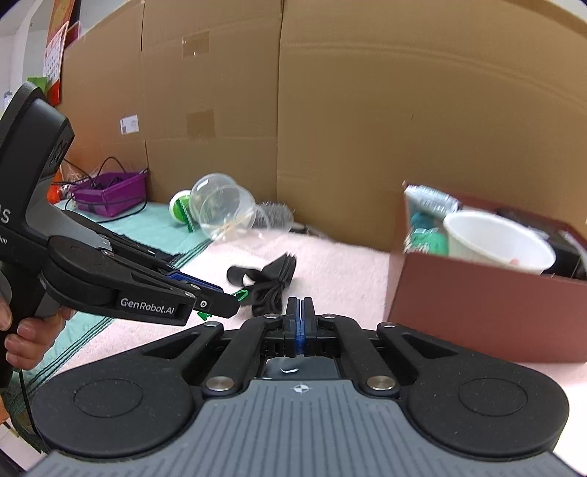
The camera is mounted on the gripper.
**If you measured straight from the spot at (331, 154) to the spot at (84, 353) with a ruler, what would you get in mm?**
414 millimetres

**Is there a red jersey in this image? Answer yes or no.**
No

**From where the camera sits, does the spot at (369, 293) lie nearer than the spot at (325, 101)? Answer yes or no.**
Yes

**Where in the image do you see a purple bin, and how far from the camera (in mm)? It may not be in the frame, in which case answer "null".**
(110, 193), 479 millimetres

